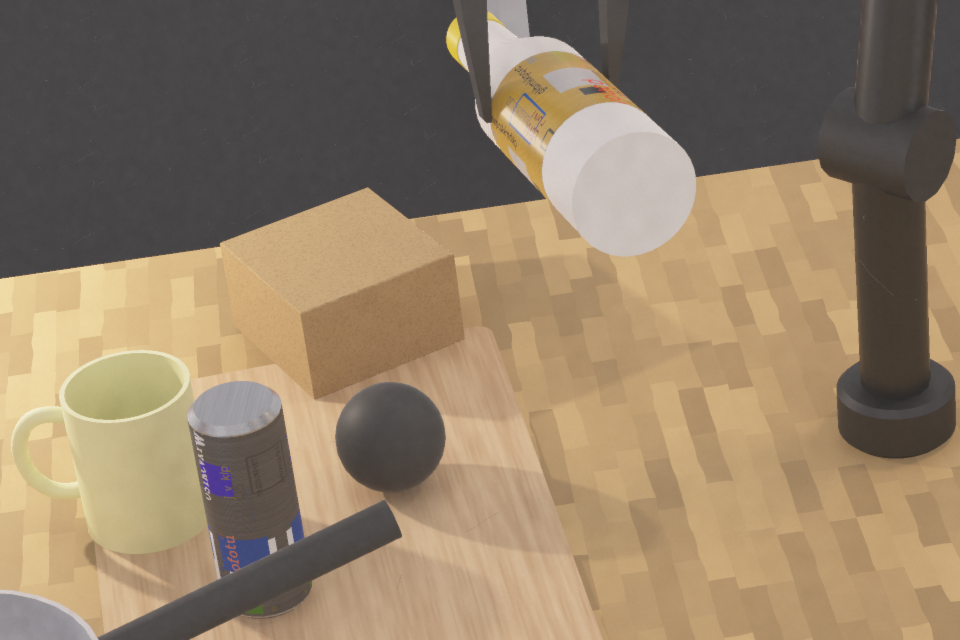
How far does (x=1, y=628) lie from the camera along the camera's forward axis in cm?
155.0

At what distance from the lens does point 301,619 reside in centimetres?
164.7

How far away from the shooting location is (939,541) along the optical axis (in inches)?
64.95

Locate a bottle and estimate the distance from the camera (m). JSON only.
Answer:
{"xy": [583, 143], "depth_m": 1.292}

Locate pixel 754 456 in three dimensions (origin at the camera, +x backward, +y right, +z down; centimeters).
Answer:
(-174.1, 16.6, 8.3)

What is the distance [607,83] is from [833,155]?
0.322m

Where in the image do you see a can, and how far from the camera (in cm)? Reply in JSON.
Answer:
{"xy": [246, 481], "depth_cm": 159.6}

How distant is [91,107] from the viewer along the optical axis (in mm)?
4117

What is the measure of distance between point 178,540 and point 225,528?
111mm

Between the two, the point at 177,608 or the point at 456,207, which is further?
the point at 456,207

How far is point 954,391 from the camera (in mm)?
1723

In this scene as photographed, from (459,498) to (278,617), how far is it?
0.478 feet

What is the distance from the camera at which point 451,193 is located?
379.1 centimetres

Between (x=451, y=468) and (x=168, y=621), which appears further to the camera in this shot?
(x=451, y=468)

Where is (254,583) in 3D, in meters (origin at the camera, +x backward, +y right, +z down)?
(-1.500, -0.117, 0.137)

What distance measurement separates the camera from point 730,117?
388.8 cm

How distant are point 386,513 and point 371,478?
20.3 cm

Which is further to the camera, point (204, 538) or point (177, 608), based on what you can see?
point (204, 538)

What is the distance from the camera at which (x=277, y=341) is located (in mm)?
1863
